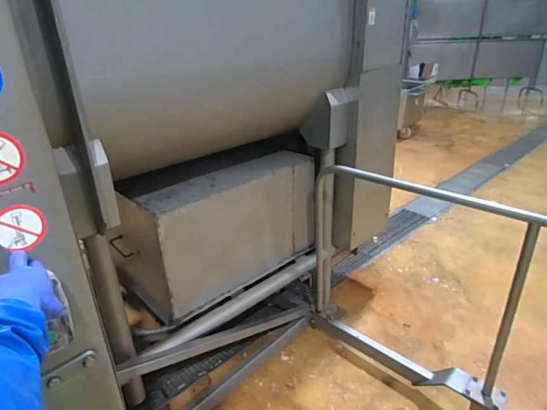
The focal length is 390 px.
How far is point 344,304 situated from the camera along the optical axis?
228.9cm

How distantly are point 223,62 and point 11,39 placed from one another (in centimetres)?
86.7

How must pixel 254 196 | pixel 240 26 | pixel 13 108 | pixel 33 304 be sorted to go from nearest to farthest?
1. pixel 33 304
2. pixel 13 108
3. pixel 240 26
4. pixel 254 196

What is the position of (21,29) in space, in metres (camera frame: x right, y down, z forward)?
(-0.554, -0.386, 0.869)

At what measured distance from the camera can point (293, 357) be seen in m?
1.967

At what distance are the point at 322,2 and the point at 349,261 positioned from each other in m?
1.758

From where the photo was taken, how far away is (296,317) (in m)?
2.083

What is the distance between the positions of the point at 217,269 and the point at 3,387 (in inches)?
54.76

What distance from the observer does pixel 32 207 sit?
620mm

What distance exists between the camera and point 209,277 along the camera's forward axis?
1.694 m

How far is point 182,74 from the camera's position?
1.264 meters

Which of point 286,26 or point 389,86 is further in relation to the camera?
point 389,86

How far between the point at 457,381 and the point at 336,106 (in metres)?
1.233

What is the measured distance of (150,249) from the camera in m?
1.523

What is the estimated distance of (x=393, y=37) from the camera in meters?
1.742

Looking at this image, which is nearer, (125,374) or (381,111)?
(125,374)

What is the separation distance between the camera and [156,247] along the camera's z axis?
4.822 feet

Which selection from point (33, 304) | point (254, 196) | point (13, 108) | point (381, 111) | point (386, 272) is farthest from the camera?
point (386, 272)

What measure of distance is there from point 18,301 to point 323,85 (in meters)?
1.444

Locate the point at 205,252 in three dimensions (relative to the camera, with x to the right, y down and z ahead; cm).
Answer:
(-28.2, 19.7, 164.8)

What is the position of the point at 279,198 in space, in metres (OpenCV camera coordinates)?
(0.028, -0.028, 1.829)

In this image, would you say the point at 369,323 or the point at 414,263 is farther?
the point at 414,263

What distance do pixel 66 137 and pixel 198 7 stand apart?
0.572m
